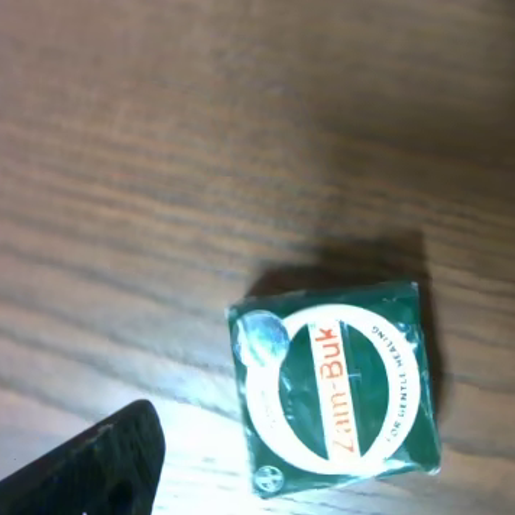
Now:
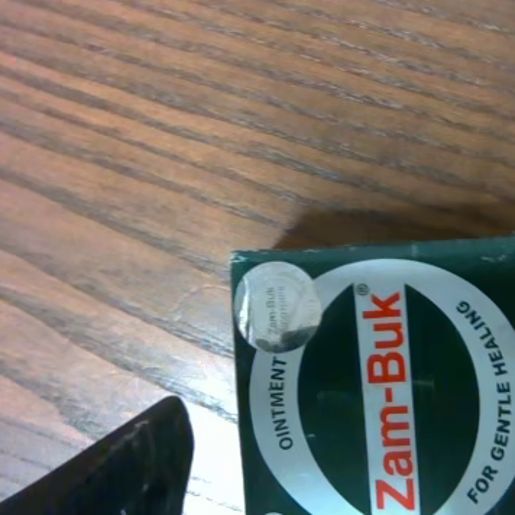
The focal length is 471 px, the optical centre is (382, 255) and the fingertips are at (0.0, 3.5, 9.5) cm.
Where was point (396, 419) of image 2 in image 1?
[340, 400]
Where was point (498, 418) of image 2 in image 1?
[400, 392]
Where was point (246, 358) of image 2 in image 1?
[242, 372]
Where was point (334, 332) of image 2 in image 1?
[298, 351]
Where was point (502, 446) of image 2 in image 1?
[403, 408]
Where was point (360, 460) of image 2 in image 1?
[320, 427]
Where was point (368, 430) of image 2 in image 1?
[323, 408]
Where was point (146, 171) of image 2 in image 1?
[149, 249]
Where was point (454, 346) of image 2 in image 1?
[371, 352]
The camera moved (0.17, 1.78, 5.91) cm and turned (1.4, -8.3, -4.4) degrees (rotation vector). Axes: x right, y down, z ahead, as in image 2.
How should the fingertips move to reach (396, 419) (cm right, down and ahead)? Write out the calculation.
In image 1: (340, 400)
Lens distortion: small
With the camera's turn undone = (340, 400) rotated by (-1.4, 8.3, 4.4) degrees = (397, 411)
Shift in y = 411 - 419 = -8 px, too small to triangulate
Depth by eye ≈ 9.0 cm
Right of the camera = (x - centre x) * depth / focal length = (396 - 382) * 9.0 / 471 = 0.3 cm
Down from the camera = (y - centre y) * depth / focal length = (419 - 255) * 9.0 / 471 = 3.1 cm
Offset = (right, down, depth) - fingertips = (0.3, 3.1, 9.0) - (0.0, 3.5, 9.5) = (0.3, -0.4, -0.5) cm
Between the fingers? yes
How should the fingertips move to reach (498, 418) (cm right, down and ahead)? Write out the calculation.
In image 1: (400, 392)
Lens distortion: small
With the camera's turn undone = (400, 392) rotated by (-1.4, 8.3, 4.4) degrees = (458, 410)
Shift in x = 458 - 498 = -40 px
Pixels from centre = 458 - 382 = 76 px
Depth = (focal length * move right - pixels from centre * move ahead) / shift = (471 * 0.17 - 76 * 5.91) / (-40) = (80.07 - 449.16) / (-40) = -369.09 / (-40) = 9.2 cm
Right of the camera = (x - centre x) * depth / focal length = (498 - 382) * 9.2 / 471 = 2.3 cm
Down from the camera = (y - centre y) * depth / focal length = (418 - 255) * 9.2 / 471 = 3.2 cm
Offset = (right, down, depth) - fingertips = (2.3, 3.2, 9.2) - (0.0, 3.5, 9.5) = (2.3, -0.3, -0.3) cm
Between the fingers? maybe
